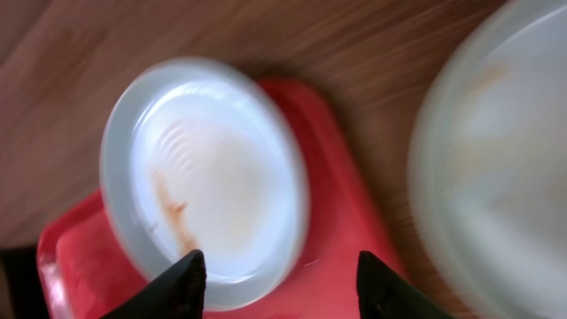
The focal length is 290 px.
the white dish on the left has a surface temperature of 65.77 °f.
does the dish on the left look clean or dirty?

it looks dirty, with an orange-brown smear on it.

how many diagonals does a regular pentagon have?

a regular pentagon has five diagonals.

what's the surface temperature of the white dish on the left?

it's 65.77 °f.

Estimate depth: point x=301, y=46. A rough figure will do. Tell me briefly.

I'd say 8 inches.

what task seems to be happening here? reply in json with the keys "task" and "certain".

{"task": "reaching toward or placing a white dish on a red surface", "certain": false}

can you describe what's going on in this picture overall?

a white round dish with an orange-brown smear sits on something flat and red, on a dark brown surface. another pale round object is partly in view on the right, and two dark gripper tips show at the bottom. the whole shot is pretty blurry.

